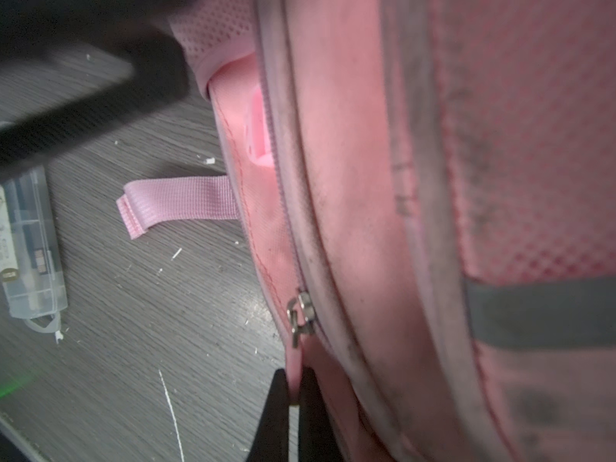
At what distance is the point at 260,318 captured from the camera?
0.477 ft

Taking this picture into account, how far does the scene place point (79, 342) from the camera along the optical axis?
0.18m

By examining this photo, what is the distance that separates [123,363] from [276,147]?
191mm

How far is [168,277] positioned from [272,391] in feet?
0.38

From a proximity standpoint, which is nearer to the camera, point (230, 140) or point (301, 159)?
point (301, 159)

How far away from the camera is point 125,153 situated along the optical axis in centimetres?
16.3

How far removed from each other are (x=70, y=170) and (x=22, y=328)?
13.3 cm

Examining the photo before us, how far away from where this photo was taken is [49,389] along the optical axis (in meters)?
0.19

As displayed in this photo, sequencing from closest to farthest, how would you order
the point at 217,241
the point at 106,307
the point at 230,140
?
the point at 230,140, the point at 217,241, the point at 106,307

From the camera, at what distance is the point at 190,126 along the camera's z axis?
0.15 metres

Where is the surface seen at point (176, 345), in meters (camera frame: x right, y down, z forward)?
(-0.084, 0.069, 0.161)

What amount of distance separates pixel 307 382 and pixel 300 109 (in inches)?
2.97

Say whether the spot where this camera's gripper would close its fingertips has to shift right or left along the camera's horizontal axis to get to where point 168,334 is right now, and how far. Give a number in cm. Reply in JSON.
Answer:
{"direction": "left", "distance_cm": 8.4}

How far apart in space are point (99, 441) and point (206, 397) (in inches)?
4.26

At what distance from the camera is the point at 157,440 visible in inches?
6.66

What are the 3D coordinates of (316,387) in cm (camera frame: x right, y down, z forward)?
(0.2, 4.5, 8.0)

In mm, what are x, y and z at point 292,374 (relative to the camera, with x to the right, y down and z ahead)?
(-5, 43, 83)

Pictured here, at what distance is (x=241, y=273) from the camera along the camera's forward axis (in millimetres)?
147

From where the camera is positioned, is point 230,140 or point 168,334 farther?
point 168,334

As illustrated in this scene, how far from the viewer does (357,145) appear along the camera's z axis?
61 millimetres

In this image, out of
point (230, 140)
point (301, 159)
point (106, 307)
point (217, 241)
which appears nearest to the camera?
point (301, 159)

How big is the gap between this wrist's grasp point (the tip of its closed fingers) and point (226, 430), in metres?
0.10

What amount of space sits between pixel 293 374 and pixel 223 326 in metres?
0.08

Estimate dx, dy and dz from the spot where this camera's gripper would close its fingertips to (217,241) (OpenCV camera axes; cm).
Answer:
(-4.8, -4.5, 5.5)

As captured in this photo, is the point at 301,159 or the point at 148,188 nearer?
the point at 301,159

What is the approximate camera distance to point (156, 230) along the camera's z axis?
160 millimetres

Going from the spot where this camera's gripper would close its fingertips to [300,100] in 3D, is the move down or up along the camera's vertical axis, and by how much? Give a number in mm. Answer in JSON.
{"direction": "up", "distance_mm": 81}
